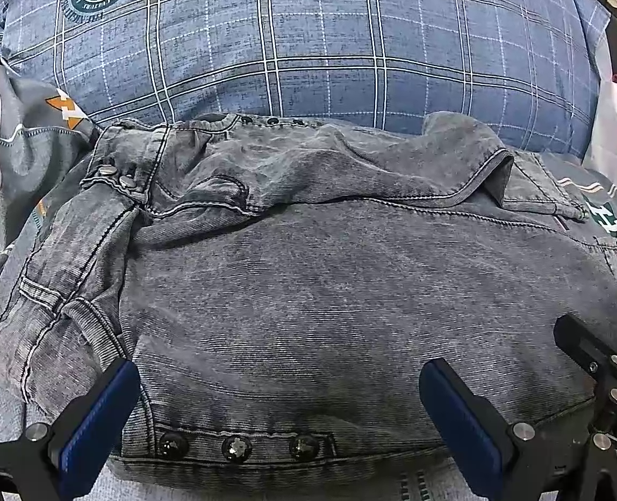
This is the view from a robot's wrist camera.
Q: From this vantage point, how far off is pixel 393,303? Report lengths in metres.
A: 0.189 metres
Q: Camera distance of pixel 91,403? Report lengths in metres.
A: 0.070 metres
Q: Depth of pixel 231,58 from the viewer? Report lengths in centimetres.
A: 37.7 centimetres
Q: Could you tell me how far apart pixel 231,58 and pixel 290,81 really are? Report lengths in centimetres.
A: 8.5 centimetres
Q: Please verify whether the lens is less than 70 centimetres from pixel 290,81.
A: yes
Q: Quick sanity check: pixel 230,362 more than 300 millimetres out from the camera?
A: no
